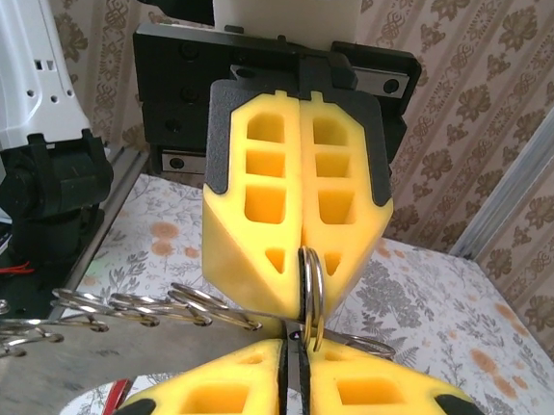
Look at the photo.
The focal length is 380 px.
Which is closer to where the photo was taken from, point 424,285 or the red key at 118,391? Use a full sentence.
Between point 424,285 and the red key at 118,391, the one that comes first in depth is the red key at 118,391.

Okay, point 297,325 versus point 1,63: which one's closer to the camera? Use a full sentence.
Comparing point 297,325 and point 1,63, the smaller distance from the camera belongs to point 297,325.

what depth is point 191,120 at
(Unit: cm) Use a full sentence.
Relative to the camera, point 191,120 sits at a depth of 13.9 cm.

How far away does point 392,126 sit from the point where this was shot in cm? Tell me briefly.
The camera sees point 392,126 at a depth of 14.8 cm.

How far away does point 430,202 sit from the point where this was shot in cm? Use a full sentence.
Relative to the camera, point 430,202 sits at a depth of 81.0 cm.

